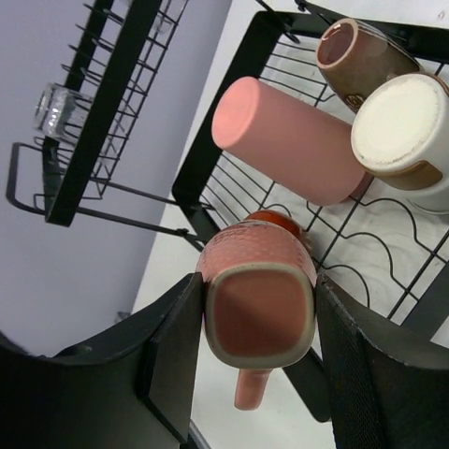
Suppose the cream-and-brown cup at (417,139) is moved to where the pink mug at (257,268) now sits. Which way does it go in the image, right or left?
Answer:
left
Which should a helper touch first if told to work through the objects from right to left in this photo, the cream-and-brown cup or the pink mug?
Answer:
the cream-and-brown cup
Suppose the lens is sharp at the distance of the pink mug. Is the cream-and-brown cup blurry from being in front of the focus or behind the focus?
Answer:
behind the focus
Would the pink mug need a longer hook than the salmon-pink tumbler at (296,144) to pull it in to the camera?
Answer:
no
